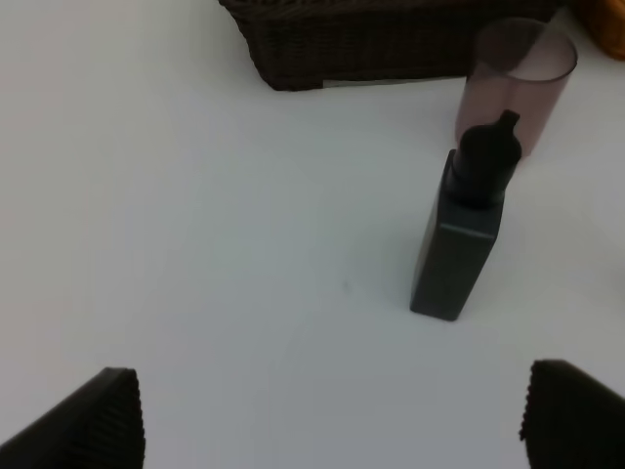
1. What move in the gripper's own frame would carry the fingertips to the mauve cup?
Right by 15.2 cm, up by 2.3 cm, forward by 35.9 cm
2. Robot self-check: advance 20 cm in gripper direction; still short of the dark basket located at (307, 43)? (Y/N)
Y
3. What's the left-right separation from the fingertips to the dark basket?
Left by 1.0 cm
